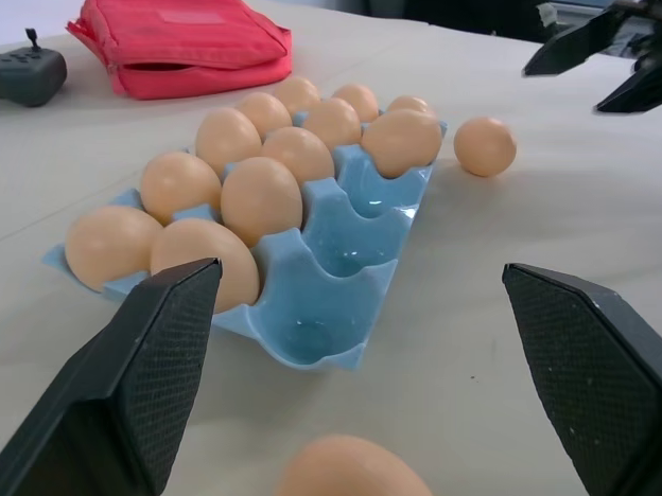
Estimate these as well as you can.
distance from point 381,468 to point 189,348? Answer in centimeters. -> about 6.1 centimeters
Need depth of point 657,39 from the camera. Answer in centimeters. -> about 24.5 centimeters
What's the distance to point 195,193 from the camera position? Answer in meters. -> about 0.203 meters
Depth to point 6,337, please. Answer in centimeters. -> about 18.2 centimeters
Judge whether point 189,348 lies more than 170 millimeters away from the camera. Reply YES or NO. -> NO
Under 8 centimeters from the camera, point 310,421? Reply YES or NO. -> NO
